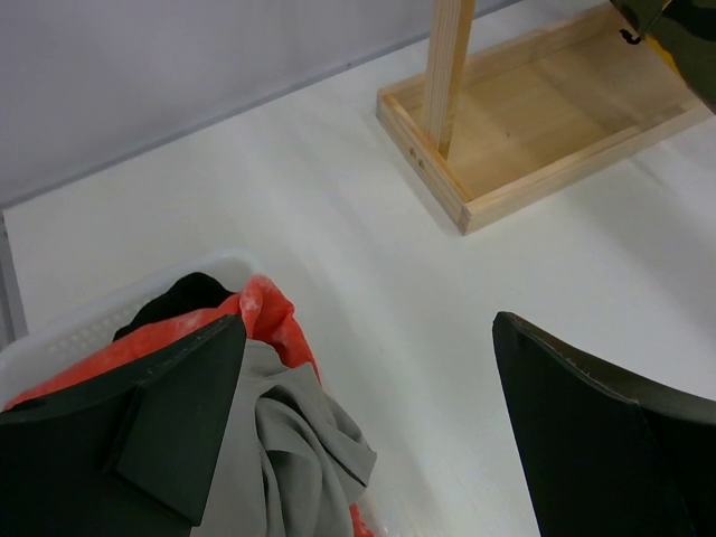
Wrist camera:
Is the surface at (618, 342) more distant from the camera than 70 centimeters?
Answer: no
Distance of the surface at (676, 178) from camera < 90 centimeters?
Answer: yes
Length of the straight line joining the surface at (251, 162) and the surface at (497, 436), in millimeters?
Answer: 474 millimeters
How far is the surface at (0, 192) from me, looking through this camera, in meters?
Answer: 0.602 meters
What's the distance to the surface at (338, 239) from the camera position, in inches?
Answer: 22.0 inches
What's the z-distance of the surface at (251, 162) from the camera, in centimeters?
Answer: 62.3 centimeters
